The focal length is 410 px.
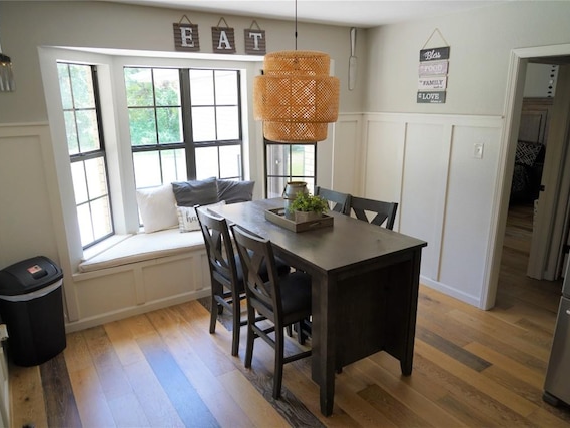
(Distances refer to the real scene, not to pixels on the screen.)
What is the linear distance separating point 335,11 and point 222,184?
73.5 inches

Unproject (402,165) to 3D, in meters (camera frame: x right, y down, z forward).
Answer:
(1.12, -0.46, 3.96)

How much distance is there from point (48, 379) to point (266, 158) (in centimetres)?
271

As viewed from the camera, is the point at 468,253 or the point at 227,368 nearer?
the point at 227,368

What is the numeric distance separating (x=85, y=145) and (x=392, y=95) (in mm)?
2807

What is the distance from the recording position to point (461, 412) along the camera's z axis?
2.32 m

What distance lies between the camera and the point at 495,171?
10.5 ft

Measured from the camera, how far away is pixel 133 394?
2.48 m

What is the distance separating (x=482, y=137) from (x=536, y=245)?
148 centimetres

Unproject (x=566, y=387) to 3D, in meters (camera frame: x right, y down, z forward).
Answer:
(1.54, 0.95, 2.27)

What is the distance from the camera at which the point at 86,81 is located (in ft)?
11.1

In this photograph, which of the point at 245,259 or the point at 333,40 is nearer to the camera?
the point at 245,259

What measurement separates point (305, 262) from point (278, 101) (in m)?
0.92

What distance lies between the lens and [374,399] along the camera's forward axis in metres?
2.43

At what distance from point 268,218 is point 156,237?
4.24 ft

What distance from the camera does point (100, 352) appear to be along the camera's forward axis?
2903mm

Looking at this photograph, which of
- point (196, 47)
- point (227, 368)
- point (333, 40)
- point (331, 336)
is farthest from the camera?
point (333, 40)

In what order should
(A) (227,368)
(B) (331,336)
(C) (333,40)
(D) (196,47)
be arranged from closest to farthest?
1. (B) (331,336)
2. (A) (227,368)
3. (D) (196,47)
4. (C) (333,40)

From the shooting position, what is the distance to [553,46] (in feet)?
9.06

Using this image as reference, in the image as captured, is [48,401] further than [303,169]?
No

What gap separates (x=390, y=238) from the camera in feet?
8.15

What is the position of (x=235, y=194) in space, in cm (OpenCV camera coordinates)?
(-49, -19, 412)

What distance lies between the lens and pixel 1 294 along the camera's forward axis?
254cm
